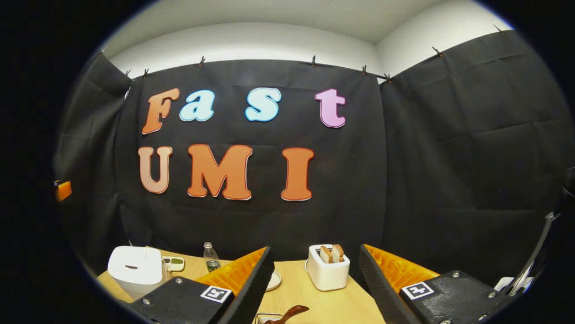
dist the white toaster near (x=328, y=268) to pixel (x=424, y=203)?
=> ~588 mm
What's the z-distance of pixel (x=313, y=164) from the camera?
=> ~953 mm
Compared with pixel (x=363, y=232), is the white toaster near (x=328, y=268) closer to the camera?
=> Yes
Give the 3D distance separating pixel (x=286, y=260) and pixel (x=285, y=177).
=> ~553 mm
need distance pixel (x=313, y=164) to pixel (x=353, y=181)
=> ~256 mm
